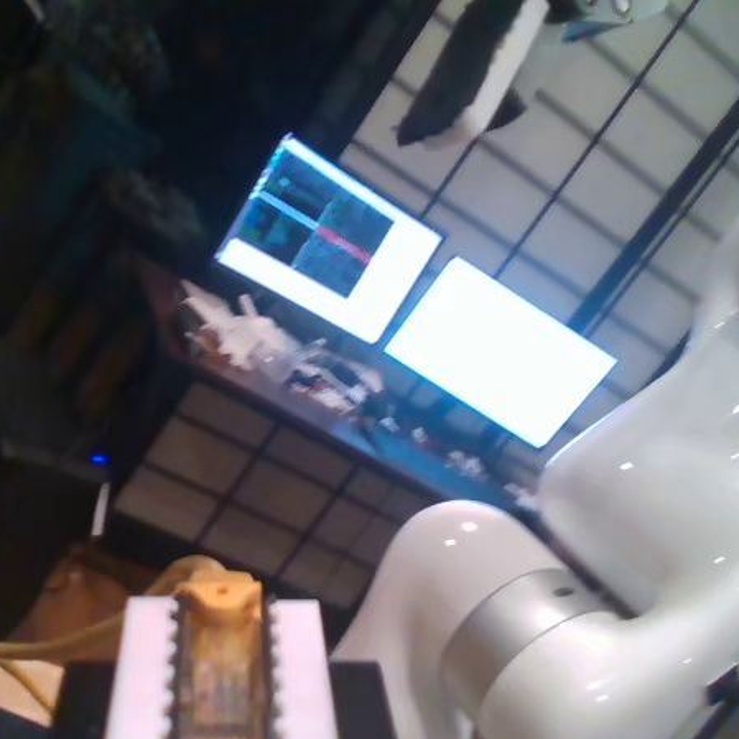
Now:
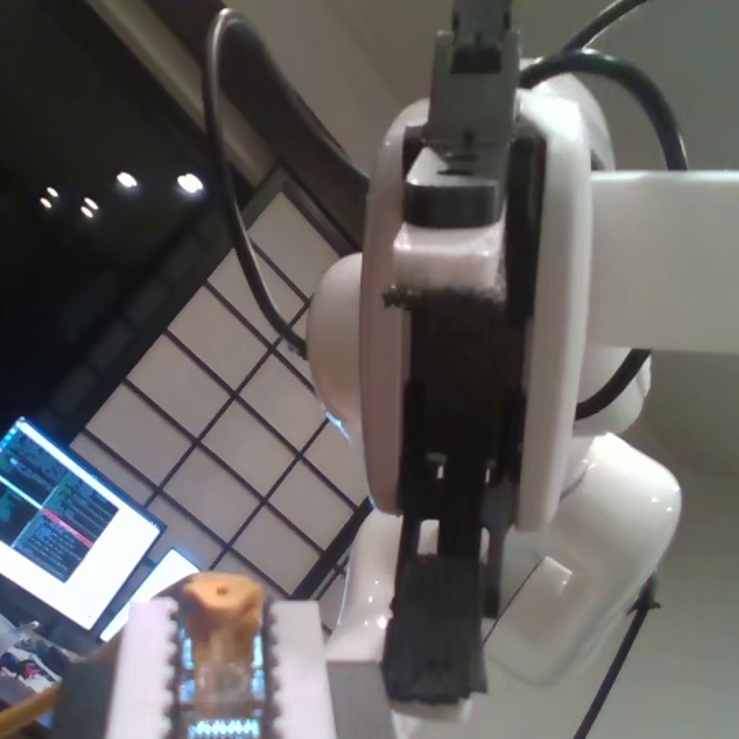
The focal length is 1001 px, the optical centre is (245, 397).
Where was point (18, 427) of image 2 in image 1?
[285, 145]
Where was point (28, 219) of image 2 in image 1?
out of view
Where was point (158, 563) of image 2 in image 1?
[440, 272]
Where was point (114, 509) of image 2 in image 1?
[389, 222]
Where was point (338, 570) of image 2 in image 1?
[641, 265]
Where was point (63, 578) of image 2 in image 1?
[344, 295]
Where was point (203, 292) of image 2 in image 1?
out of view
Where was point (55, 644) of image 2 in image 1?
[343, 358]
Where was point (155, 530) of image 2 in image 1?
[435, 239]
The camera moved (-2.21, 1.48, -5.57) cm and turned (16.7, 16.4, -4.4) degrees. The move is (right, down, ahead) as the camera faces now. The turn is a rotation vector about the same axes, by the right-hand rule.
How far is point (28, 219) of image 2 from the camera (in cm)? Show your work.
Match in image 1: out of view, so can't triangulate
Depth ≈ 262.9 cm
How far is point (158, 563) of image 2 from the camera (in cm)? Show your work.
Match in image 1: (440, 272)
Lens distortion: small
Without the rotation = (440, 272) rotated by (-16.7, -16.4, 4.4) degrees = (147, 572)
Parallax in x = 147 - 158 = -11 px
Pixels from centre = 147 - 245 = -98 px
Depth = (focal length × move right - pixels from centre × move ahead) / parallax = (1001 × (-2.21) - (-98) × (-5.57)) / (-11) = (-2212.21 - 545.86) / (-11) = -2758.07 / (-11) = 250.7 cm
